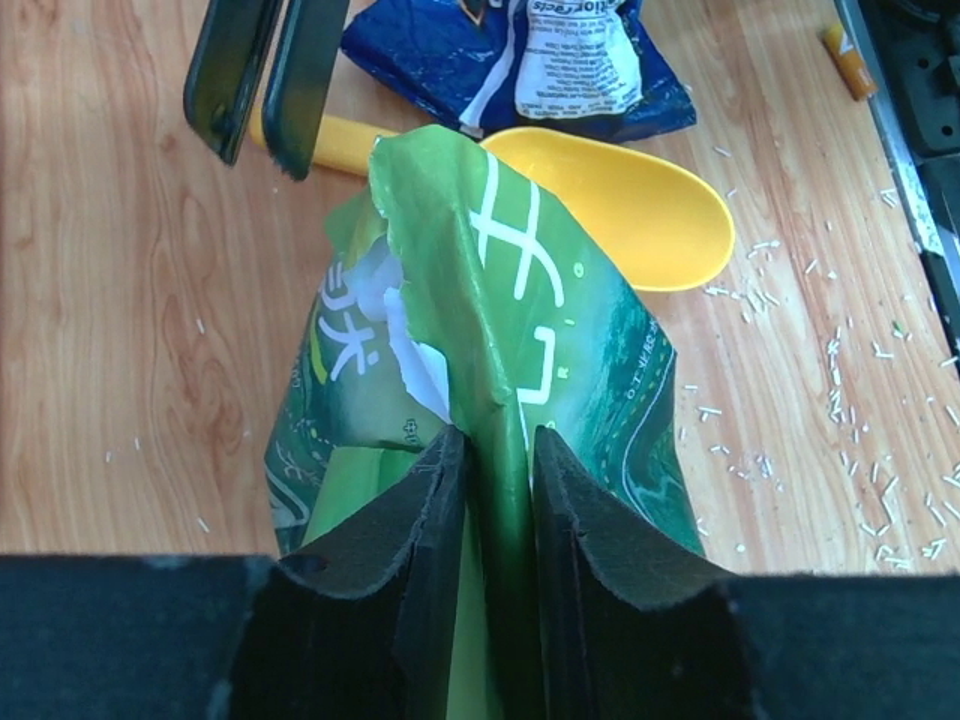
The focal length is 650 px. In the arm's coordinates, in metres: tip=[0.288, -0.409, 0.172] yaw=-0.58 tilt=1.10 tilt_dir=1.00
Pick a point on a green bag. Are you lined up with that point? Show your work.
Green bag: pixel (482, 326)
Going straight down, the gripper lands at: (499, 441)
Error right in the image ≈ -0.003 m
Error up in the image ≈ 0.021 m
Image right, in the arm's axes = (cos(yaw), sin(yaw)) = (cos(-0.58), sin(-0.58)) = (0.836, -0.548)
Image up, in the arm's axes = (-sin(yaw), cos(yaw)) = (0.548, 0.836)
Move = error right × image right + error up × image up = -0.003 × (0.836, -0.548) + 0.021 × (0.548, 0.836) = (0.009, 0.019) m
Target = tip + move = (0.288, -0.409) + (0.009, 0.019) = (0.297, -0.390) m
Distance to move = √(0.009² + 0.019²) = 0.021 m
Lined up (within 0.02 m)? 0.021 ≥ 0.02, so no
